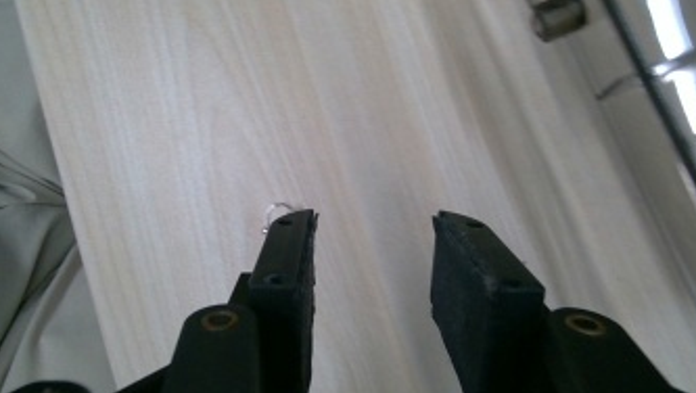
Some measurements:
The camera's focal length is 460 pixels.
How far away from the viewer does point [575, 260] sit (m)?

0.158 m.

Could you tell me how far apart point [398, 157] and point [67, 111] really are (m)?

0.131 m.

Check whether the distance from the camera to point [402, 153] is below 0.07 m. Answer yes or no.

No.

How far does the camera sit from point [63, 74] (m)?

0.179 m.

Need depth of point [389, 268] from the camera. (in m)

0.162 m.

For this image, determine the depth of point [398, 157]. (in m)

0.167 m.

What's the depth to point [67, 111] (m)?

0.177 m.

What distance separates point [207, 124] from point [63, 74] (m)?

0.065 m.

